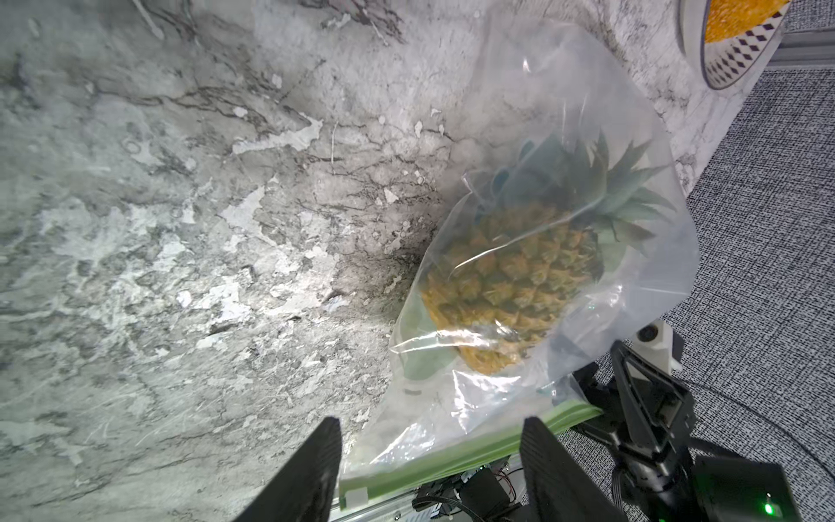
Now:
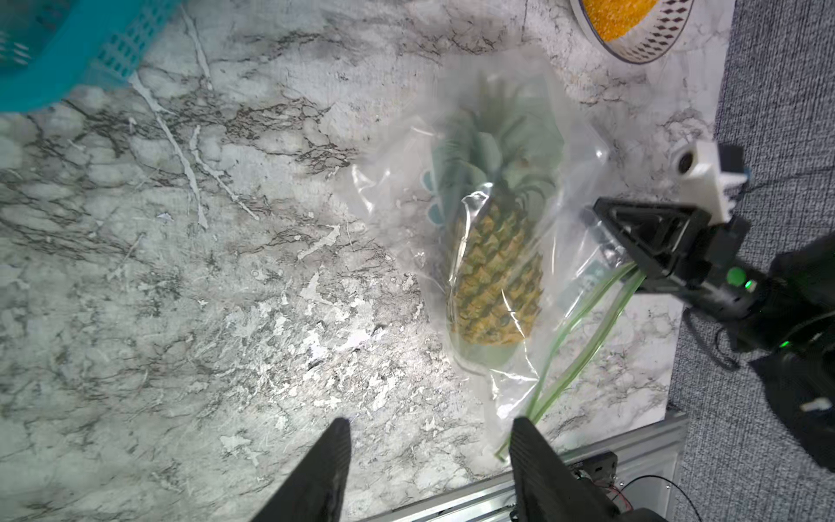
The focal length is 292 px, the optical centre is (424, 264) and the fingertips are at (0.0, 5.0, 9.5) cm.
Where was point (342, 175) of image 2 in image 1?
[355, 37]
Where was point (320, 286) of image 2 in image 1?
[262, 212]
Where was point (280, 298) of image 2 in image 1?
[181, 210]
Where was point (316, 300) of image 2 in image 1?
[250, 232]
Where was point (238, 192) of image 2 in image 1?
out of view
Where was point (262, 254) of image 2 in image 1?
[155, 114]
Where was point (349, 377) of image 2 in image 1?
[275, 352]
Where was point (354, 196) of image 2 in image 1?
[363, 84]
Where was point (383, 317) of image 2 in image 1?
[346, 282]
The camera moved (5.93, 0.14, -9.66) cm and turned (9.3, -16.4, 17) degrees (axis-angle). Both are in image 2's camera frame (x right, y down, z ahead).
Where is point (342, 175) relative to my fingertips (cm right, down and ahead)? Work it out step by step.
Match in image 1: (355, 37)
Lens distortion: small
With the camera's turn undone = (355, 37) rotated by (-9.3, 16.4, -17) degrees = (393, 127)
Shift in x = 393 - 342 = 51 px
Pixels from centre = 393 - 424 = -31 px
Depth = (focal length * move right - pixels from centre * move ahead) / shift = (292 * 5.93 - (-31) * (-9.66)) / 51 = (1731.56 - 299.46) / 51 = 1432.1 / 51 = 28.1 cm
Right of the camera ≈ -7.9 cm
Down from the camera ≈ -8.0 cm
From the fingertips = (right, down, depth) - fingertips = (-7.9, -8.0, 28.1) - (0.0, 5.0, 9.5) = (-7.9, -13.0, 18.6) cm
Between the fingers? no
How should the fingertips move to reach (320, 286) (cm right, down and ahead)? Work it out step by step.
Match in image 1: (262, 212)
Lens distortion: small
With the camera's turn undone = (262, 212) rotated by (-9.3, 16.4, -17) degrees = (358, 295)
Shift in x = 358 - 320 = 38 px
Pixels from centre = 358 - 424 = -66 px
Depth = (focal length * move right - pixels from centre * move ahead) / shift = (292 * 5.93 - (-66) * (-9.66)) / 38 = (1731.56 - 637.56) / 38 = 1094 / 38 = 28.8 cm
Right of the camera = (x - centre x) * depth / focal length = (320 - 424) * 28.8 / 292 = -10.3 cm
Down from the camera = (y - centre y) * depth / focal length = (286 - 264) * 28.8 / 292 = 2.2 cm
From the fingertips = (right, down, depth) - fingertips = (-10.3, 2.2, 28.8) - (0.0, 5.0, 9.5) = (-10.3, -2.8, 19.3) cm
Between the fingers? no
